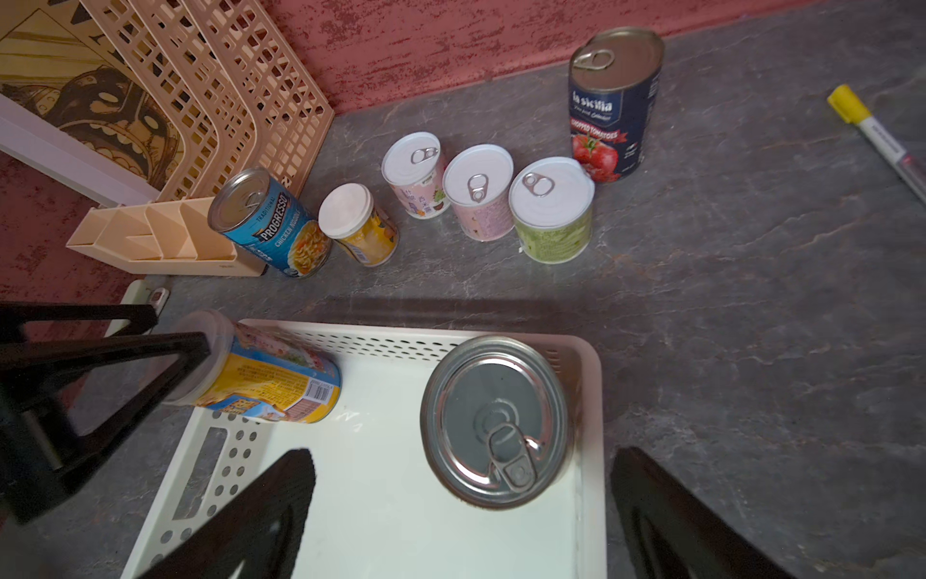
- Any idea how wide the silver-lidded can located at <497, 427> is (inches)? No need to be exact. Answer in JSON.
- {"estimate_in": 3}
